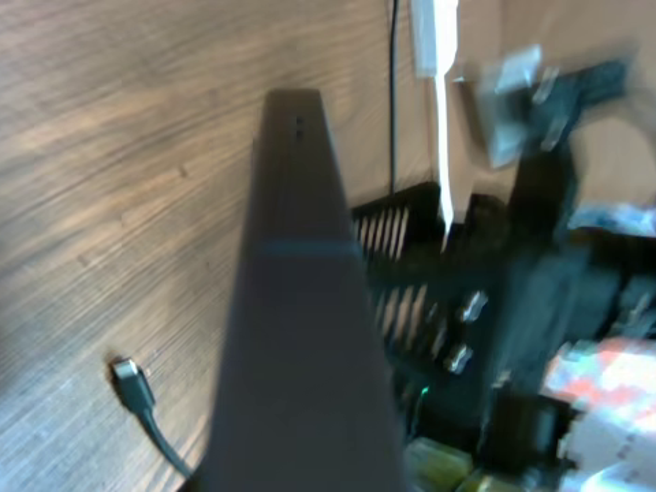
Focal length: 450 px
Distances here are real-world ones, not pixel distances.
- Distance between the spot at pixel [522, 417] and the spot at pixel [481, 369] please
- 27.2 cm
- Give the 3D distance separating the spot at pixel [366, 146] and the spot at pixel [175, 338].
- 22.5 cm
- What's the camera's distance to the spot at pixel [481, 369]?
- 16.4 cm
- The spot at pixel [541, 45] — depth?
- 73.4 cm
